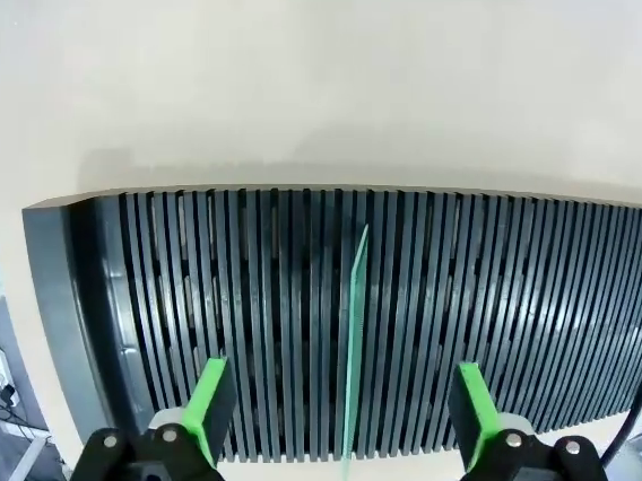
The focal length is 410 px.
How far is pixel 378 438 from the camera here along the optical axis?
0.815 ft

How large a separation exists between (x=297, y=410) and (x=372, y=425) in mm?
50

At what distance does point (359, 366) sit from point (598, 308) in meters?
0.17

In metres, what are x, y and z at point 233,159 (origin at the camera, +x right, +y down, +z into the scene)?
(-0.048, -0.044, 0.214)

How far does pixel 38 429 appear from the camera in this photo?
1.28m

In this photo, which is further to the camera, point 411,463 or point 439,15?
point 411,463

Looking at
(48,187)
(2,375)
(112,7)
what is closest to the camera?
(112,7)

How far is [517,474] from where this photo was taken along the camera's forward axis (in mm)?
77

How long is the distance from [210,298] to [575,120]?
24.8cm

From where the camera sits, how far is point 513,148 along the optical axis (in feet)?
0.72

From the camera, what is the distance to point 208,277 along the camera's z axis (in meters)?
0.20

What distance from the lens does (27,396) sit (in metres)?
1.25

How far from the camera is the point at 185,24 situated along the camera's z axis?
0.19 metres

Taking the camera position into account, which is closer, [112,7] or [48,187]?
[112,7]

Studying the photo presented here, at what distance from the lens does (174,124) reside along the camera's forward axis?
0.21 meters

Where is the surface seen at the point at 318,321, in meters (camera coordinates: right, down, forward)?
(-0.002, 0.043, 0.215)

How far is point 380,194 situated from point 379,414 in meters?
0.14

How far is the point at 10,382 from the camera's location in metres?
1.20

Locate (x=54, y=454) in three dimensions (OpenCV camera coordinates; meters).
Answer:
(-1.165, 0.906, 1.299)

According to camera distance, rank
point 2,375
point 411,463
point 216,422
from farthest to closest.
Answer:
point 2,375, point 411,463, point 216,422

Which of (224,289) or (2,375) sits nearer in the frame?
(224,289)

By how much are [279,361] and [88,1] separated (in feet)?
0.80

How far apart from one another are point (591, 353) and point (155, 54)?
345 millimetres
